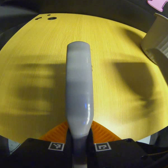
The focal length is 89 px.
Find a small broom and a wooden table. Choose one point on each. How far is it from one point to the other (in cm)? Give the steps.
Small broom: pixel (79, 89), depth ≈ 10.9 cm
Wooden table: pixel (27, 62), depth ≈ 21.3 cm
Gap across the image ≈ 16.2 cm
Depth gap = 21.3 − 10.9 = 10.4 cm
Distance = √(gap across the image² + depth gap²) = √(16.2² + 10.4²) = 19.3 cm
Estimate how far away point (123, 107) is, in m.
0.19
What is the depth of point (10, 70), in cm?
19.6
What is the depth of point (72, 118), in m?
0.10
